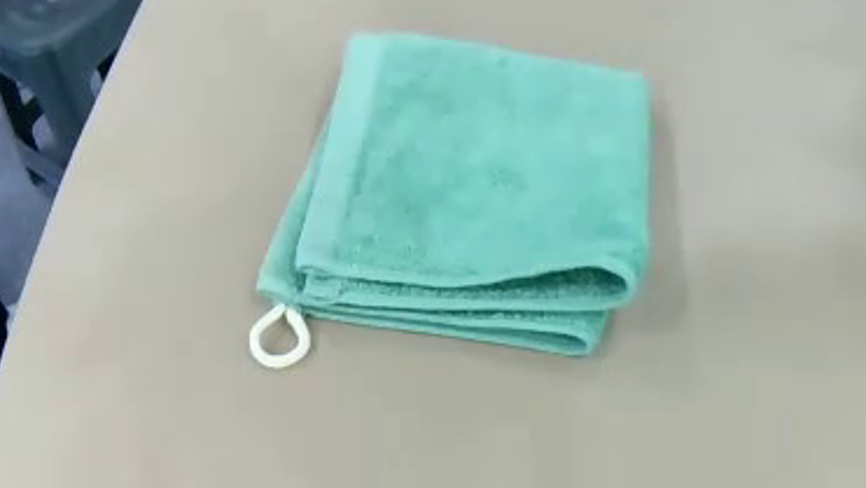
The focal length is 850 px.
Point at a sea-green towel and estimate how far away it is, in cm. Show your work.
Pixel: (470, 204)
Endpoints: (309, 167), (648, 218)
Span in the image = sqrt((648 - 309)**2 + (218 - 167)**2) = 343 px
Physical span ~ 17.9 cm
Distance from the camera = focal length * physical span / span in the image = 850 * 17.9 / 343 = 44.4 cm
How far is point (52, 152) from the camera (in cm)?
144.0
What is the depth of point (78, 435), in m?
0.370
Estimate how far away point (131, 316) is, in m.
0.400
